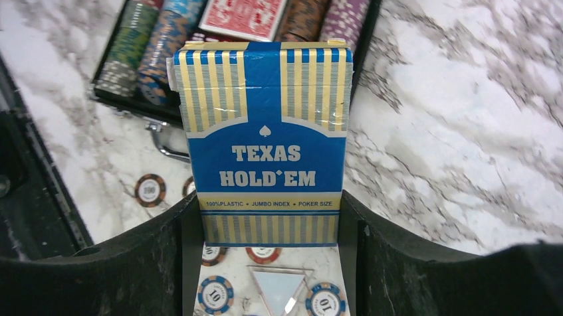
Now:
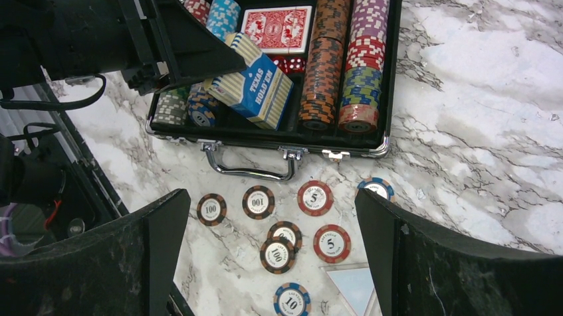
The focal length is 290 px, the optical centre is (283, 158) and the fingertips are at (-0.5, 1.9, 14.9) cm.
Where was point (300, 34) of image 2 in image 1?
[270, 22]
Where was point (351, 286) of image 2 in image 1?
[273, 288]
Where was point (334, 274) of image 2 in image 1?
[259, 275]
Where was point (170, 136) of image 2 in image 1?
[114, 107]
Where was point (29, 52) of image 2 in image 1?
out of view
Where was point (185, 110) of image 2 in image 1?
[134, 81]
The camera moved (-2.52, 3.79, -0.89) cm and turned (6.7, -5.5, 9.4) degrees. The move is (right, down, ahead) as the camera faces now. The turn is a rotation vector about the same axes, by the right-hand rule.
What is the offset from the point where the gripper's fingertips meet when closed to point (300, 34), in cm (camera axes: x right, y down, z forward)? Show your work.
Match in image 1: (270, 22)
Lens distortion: small
With the camera's turn undone = (270, 22) rotated by (-6.7, 5.5, -9.4) degrees = (279, 63)
Disparity in y = 63 - 34 = 29 px
Pixels from centre = 63 - 158 = -95 px
Depth = (focal length × move down - pixels from centre × move ahead) / disparity = (290 × 3.79 - (-95) × (-0.89)) / 29 = (1099.1 - 84.55) / 29 = 1014.55 / 29 = 35.0 cm
Right of the camera ≈ 2.1 cm
Down from the camera ≈ -15.1 cm
Offset = (right, down, depth) - fingertips = (2.1, -15.1, 35.0) - (-0.5, 1.9, 14.9) = (2.6, -17.0, 20.1) cm
Would the fingertips close on that exact spot? no
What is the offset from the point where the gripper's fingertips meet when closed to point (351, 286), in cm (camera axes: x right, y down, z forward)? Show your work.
Match in image 1: (273, 288)
Lens distortion: small
With the camera's turn undone = (273, 288) rotated by (-6.7, 5.5, -9.4) degrees = (327, 329)
Disparity in y = 329 - 286 = 43 px
Pixels from centre = 329 - 158 = 171 px
Depth = (focal length × move down - pixels from centre × move ahead) / disparity = (290 × 3.79 - 171 × (-0.89)) / 43 = (1099.1 - (-152.19)) / 43 = 1251.29 / 43 = 29.1 cm
Right of the camera ≈ 6.9 cm
Down from the camera ≈ 13.0 cm
Offset = (right, down, depth) - fingertips = (6.9, 13.0, 29.1) - (-0.5, 1.9, 14.9) = (7.4, 11.1, 14.2) cm
Would the fingertips close on that exact spot? no
